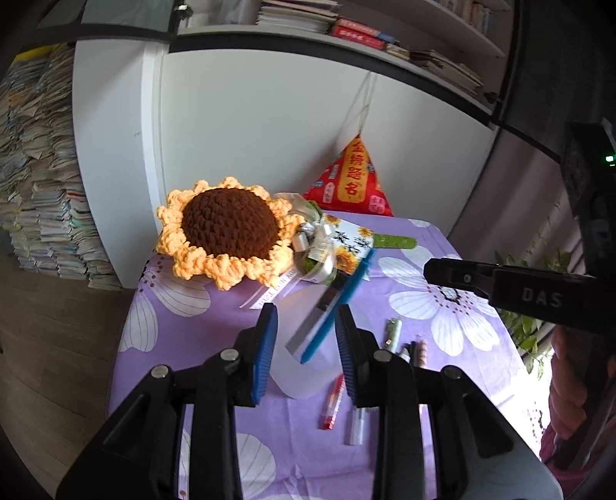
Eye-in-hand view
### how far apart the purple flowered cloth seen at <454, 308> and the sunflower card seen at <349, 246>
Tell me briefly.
I'd say 20.9 cm.

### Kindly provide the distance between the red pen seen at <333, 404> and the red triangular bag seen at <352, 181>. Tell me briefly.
approx 44.5 cm

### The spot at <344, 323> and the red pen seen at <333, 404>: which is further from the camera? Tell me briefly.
Farther: the red pen seen at <333, 404>

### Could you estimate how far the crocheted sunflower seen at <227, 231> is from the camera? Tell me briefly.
Around 26.3 cm.

